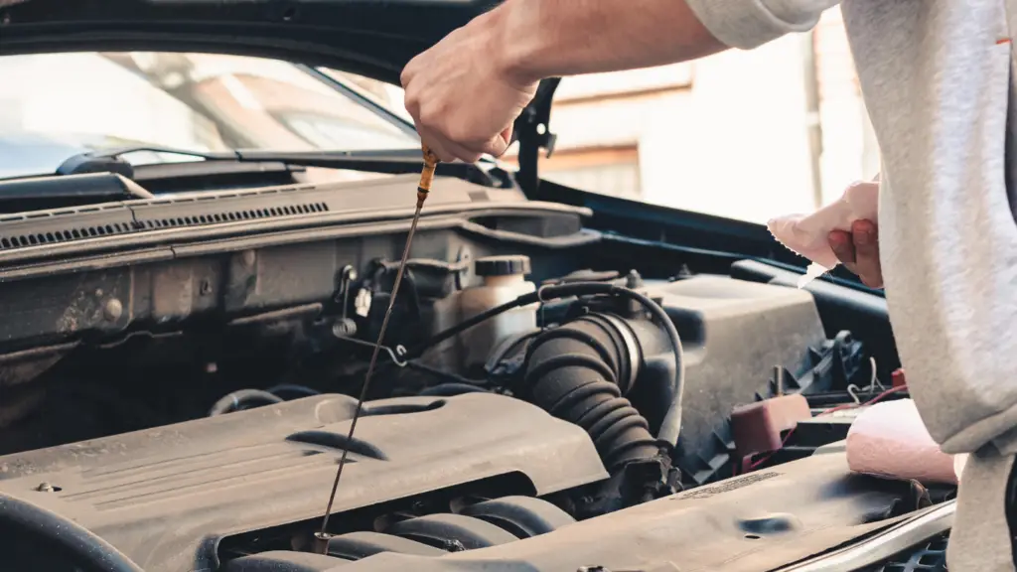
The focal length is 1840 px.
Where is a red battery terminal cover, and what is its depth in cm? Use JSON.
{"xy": [765, 425], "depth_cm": 158.7}
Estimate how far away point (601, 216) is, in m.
2.06
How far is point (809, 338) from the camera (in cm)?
181.0
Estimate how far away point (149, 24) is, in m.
1.65
